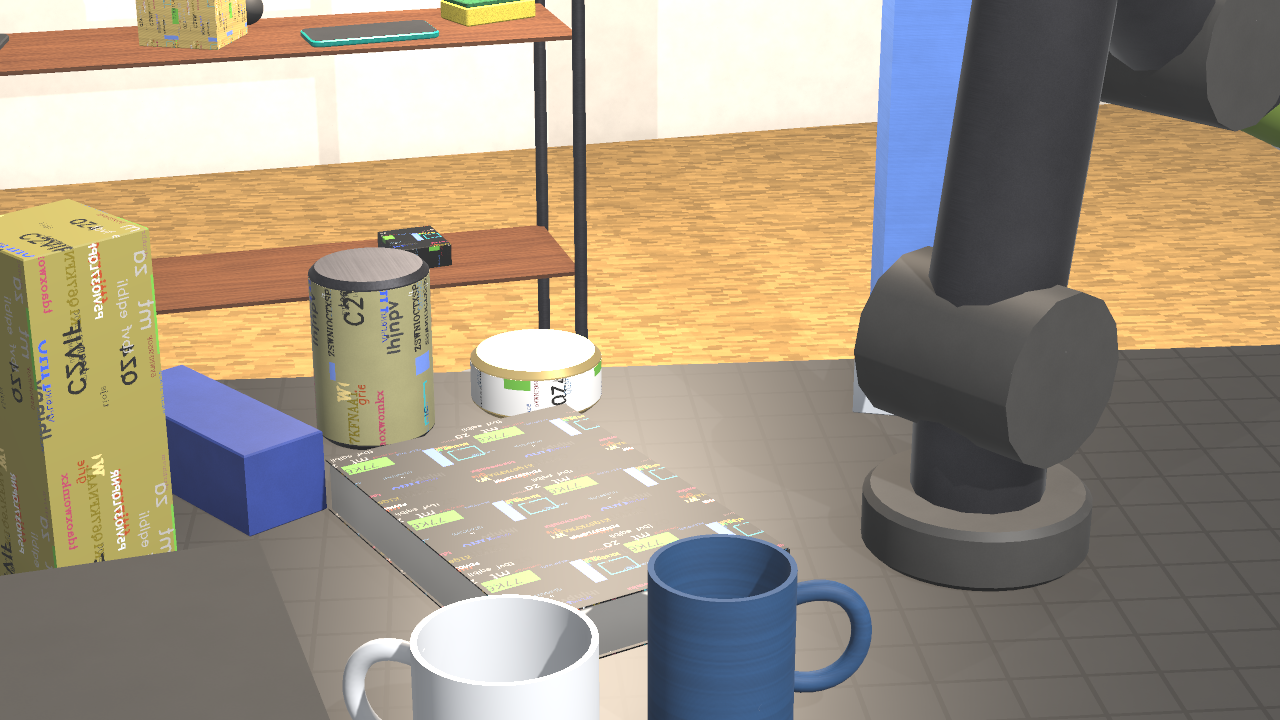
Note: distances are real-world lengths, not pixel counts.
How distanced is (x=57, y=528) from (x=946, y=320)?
1.534ft

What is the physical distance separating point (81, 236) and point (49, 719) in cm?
30.3

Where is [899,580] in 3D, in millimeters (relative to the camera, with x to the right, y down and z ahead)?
(140, 119, 1147)

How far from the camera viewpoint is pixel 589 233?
12.739ft

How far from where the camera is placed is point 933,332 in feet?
3.662

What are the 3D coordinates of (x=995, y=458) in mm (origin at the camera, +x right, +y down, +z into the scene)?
(189, 52, 1131)

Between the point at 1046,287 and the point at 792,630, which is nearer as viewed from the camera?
the point at 792,630

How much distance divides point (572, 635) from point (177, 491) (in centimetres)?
38.3

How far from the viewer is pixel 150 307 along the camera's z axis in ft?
3.511

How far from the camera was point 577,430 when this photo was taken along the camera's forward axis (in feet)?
4.125

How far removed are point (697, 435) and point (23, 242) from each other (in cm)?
46.1

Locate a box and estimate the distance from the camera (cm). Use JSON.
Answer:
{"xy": [80, 392], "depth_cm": 105.2}

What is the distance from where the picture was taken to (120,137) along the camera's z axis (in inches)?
164.29

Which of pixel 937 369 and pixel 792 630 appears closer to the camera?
pixel 792 630

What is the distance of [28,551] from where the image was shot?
42.77 inches

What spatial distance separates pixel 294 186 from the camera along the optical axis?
4.163 meters

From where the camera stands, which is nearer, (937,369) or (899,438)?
(937,369)

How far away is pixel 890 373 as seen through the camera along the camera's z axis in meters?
1.140
